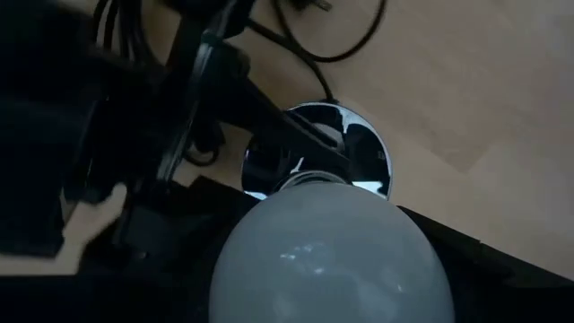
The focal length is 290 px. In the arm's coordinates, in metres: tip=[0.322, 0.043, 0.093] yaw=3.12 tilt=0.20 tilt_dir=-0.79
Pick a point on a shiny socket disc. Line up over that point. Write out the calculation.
Shiny socket disc: pixel (371, 165)
Spot straight below the gripper: (316, 212)
Error right in the picture ≈ 0.032 m
Error up in the picture ≈ -0.001 m
Picture right, in the arm's axes = (cos(yaw), sin(yaw)) = (cos(3.12), sin(3.12)) = (-1.000, 0.022)
Picture up, in the arm's axes = (-sin(yaw), cos(yaw)) = (-0.022, -1.000)
Move = error right · picture right + error up · picture up = 0.032 · (-1.000, 0.022) + (-0.001) · (-0.022, -1.000) = (-0.032, 0.002) m
Goal = tip + move = (0.322, 0.043) + (-0.032, 0.002) = (0.290, 0.045) m
Length of the move = √((-0.032)² + 0.002²) = 0.032 m
Lined up before the move (within 0.02 m)? 0.032 ≥ 0.02, so no
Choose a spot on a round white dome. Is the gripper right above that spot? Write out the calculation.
Round white dome: pixel (327, 259)
Spot straight below the gripper: (316, 212)
Error right in the picture ≈ 0.005 m
Error up in the picture ≈ 0.007 m (measured in the arm's xy plane; from this camera angle, the point appears below the landing spot)
Picture right, in the arm's axes = (cos(yaw), sin(yaw)) = (cos(3.12), sin(3.12)) = (-1.000, 0.022)
Picture up, in the arm's axes = (-sin(yaw), cos(yaw)) = (-0.022, -1.000)
Move = error right · picture right + error up · picture up = 0.005 · (-1.000, 0.022) + 0.007 · (-0.022, -1.000) = (-0.005, -0.007) m
Goal = tip + move = (0.322, 0.043) + (-0.005, -0.007) = (0.317, 0.036) m
Length of the move = √((-0.005)² + (-0.007)²) = 0.009 m
Lined up (within 0.02 m)? 0.009 < 0.02, so yes
